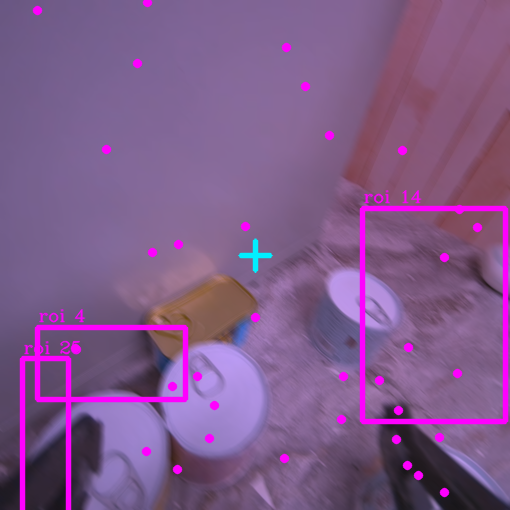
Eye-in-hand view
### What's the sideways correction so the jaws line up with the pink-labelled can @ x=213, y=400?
left: 1.4 centimetres

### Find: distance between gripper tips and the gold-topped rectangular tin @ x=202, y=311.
about 17.0 centimetres

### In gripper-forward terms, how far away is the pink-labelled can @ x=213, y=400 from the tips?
about 7.3 centimetres

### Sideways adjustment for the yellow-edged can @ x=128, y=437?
left: 6.3 centimetres

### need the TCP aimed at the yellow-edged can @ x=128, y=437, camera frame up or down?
down

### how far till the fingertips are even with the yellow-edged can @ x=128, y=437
about 4.9 centimetres

